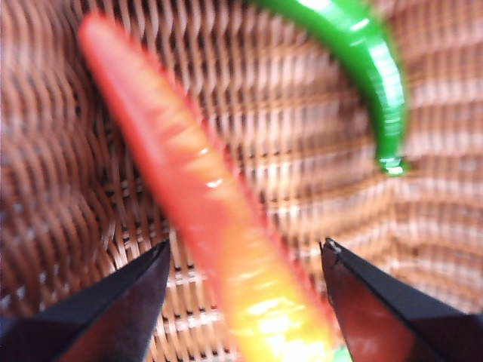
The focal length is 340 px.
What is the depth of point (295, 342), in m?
0.10
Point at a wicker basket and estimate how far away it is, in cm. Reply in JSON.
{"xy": [81, 215], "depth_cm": 12.0}
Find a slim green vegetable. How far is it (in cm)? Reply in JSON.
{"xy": [343, 24], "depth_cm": 12.7}
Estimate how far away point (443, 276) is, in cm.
16.0
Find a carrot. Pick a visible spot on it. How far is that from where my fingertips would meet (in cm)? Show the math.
Where the fingertips would meet: at (249, 263), depth ≈ 12.3 cm
Carrot: at (279, 320), depth ≈ 12.2 cm
Forward = object depth - fingertip depth = 12.2 - 12.3 = -0.1 cm
Right of the fingertips ≈ 1.0 cm
Down from the fingertips ≈ 2.0 cm
Total distance = √(forward² + right² + down²) = √((-0.1)² + 1.0² + 2.0²) = 2.2 cm
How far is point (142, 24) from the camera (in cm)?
13.4
